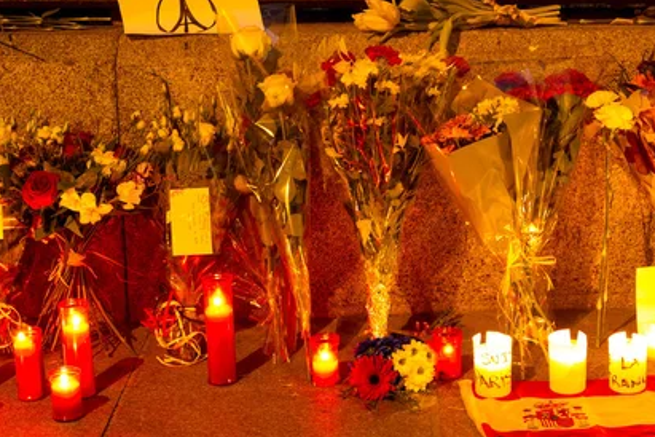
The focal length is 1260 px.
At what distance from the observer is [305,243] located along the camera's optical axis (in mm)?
4001

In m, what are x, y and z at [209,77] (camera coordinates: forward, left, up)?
(4.29, 0.40, 0.48)

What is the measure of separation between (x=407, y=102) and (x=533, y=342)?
2.90 feet

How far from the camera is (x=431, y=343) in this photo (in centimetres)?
397

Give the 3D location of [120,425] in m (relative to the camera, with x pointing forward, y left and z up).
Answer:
(3.70, 0.60, -0.60)

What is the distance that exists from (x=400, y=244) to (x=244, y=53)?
2.79ft

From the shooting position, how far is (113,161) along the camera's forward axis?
386 centimetres

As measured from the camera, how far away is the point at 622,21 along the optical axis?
4524mm

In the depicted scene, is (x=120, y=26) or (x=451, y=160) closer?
(x=451, y=160)

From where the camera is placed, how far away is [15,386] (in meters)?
4.00

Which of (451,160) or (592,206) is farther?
(592,206)

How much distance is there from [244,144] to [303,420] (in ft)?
2.81

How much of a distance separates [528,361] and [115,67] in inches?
66.9

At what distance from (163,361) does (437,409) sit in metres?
0.95

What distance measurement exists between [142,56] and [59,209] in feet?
2.30

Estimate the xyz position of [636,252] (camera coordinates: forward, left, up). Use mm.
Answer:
(4430, -1092, -121)

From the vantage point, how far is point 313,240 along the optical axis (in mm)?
4384

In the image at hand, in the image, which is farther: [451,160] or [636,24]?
[636,24]

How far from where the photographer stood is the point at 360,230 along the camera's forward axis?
12.9ft

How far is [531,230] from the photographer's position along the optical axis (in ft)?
12.7

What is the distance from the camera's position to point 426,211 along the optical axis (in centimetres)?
436
